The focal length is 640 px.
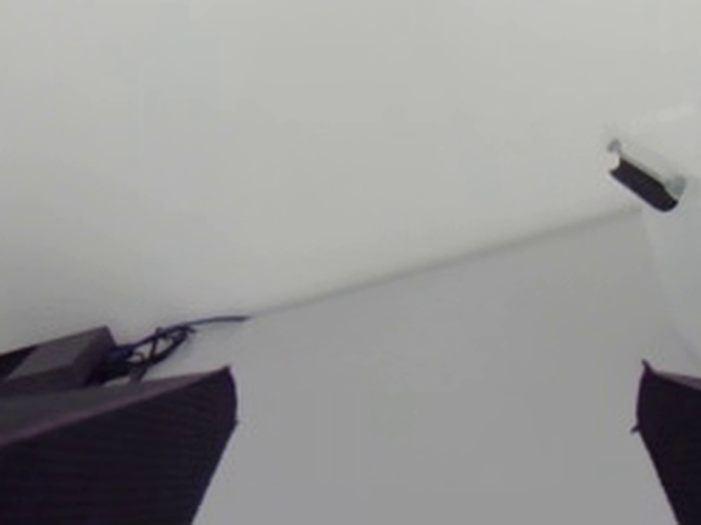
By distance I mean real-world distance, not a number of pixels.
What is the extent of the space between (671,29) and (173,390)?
0.751 metres

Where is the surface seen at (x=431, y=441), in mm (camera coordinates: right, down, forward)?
(59, 138, 475)

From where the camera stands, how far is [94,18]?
72.9 centimetres

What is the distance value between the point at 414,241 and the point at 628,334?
0.337 m

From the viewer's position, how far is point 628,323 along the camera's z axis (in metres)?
0.516

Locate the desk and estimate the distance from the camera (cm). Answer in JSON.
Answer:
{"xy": [402, 326], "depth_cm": 67.2}

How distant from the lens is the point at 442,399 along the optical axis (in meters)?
0.521

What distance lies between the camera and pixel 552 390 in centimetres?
47.6

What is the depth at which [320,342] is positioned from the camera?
27.63 inches

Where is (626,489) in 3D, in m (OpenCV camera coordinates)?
(0.164, 0.143, 0.349)

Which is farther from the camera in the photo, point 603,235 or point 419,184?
point 419,184

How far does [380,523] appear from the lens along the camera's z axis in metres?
0.407

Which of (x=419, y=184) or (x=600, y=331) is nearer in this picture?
(x=600, y=331)

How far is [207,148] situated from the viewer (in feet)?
2.545

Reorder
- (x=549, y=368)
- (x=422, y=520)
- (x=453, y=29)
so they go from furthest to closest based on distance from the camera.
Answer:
(x=453, y=29) > (x=549, y=368) > (x=422, y=520)

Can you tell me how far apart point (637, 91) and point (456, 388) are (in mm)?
427

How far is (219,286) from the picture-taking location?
2.768 ft

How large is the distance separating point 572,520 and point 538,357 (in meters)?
0.196
